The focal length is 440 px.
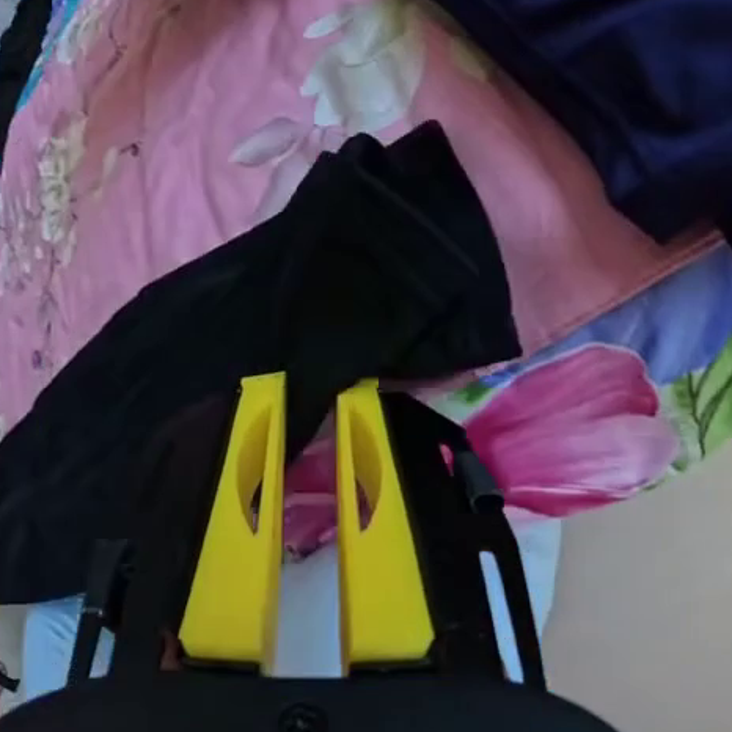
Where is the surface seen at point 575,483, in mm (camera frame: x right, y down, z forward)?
(110, 59, 212)

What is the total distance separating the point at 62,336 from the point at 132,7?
45.6cm

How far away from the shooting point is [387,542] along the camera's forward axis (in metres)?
0.074

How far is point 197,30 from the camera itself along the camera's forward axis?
336 millimetres

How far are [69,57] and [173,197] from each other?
1.746 feet

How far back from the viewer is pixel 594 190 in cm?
17.3

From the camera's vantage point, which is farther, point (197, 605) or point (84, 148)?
point (84, 148)

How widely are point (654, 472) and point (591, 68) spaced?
7.34 inches

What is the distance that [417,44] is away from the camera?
21.3 centimetres

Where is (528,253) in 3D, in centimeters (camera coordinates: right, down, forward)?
(7.5, -5.1, 19.2)

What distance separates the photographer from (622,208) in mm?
139

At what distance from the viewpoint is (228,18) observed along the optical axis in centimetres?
31.1

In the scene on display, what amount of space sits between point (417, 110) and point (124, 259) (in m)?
0.294

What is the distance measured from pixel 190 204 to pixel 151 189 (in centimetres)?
7.0

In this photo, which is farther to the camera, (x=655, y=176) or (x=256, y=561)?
(x=655, y=176)

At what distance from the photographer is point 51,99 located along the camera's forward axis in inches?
21.70

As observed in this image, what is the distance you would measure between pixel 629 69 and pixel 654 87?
0.039 ft

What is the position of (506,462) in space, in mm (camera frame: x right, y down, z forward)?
(74, 49, 221)

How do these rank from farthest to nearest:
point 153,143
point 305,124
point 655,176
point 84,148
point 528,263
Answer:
point 84,148 → point 153,143 → point 305,124 → point 528,263 → point 655,176

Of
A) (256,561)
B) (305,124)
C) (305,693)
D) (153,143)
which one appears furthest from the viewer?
(153,143)

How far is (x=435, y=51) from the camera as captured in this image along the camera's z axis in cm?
20.7

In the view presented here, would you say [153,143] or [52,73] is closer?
[153,143]

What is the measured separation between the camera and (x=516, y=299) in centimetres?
19.9
